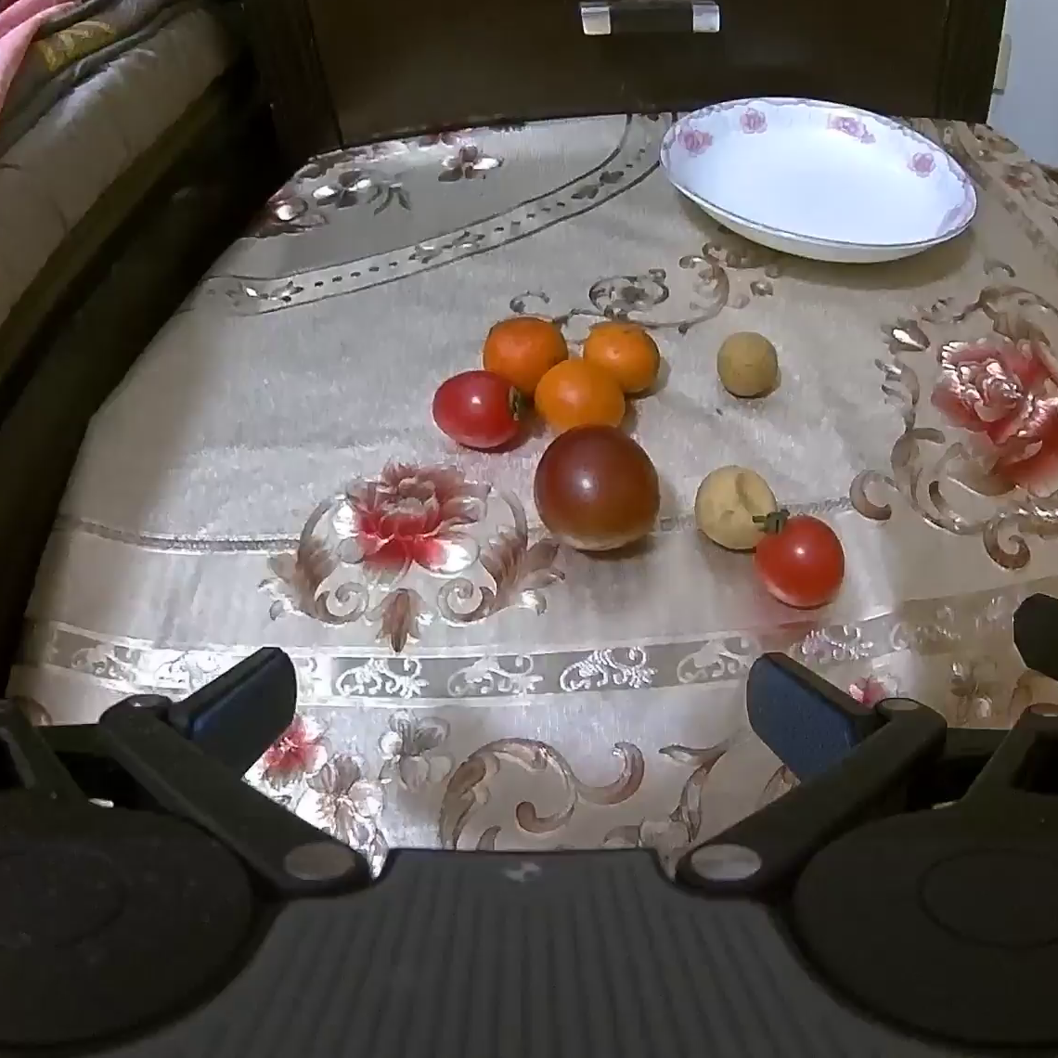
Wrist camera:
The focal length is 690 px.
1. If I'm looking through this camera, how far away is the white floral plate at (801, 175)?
357 mm
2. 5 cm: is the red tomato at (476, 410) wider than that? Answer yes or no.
No
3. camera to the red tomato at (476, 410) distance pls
251 mm
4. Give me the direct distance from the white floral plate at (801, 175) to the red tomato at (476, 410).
266 mm
